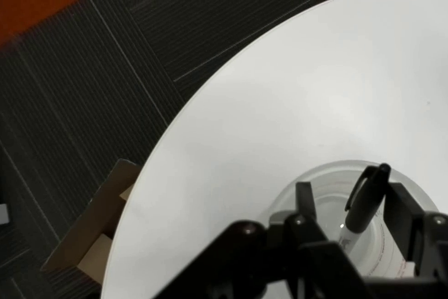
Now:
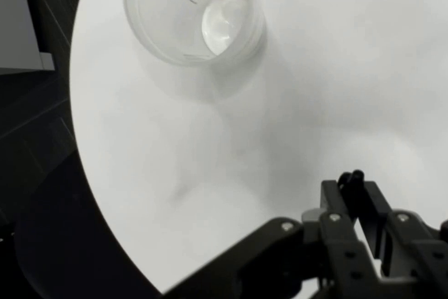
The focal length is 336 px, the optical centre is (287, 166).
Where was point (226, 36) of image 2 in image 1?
hidden
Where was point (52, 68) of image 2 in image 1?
[6, 220]
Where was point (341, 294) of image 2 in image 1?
on the gripper
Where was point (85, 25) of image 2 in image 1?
[124, 255]
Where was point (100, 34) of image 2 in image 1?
[145, 265]
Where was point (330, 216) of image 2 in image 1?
on the gripper
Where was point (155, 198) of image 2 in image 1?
out of view
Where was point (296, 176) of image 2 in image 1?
out of view
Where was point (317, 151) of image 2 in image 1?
out of view
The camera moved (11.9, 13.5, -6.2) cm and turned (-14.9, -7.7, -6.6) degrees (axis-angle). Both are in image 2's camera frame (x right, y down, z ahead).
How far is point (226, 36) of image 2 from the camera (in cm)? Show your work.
Same point in image 1: hidden, so can't triangulate
Depth by eye ≈ 34.0 cm
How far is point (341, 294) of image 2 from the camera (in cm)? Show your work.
Same point in image 1: it moves with the camera, so can't triangulate
Depth by eye ≈ 8.0 cm
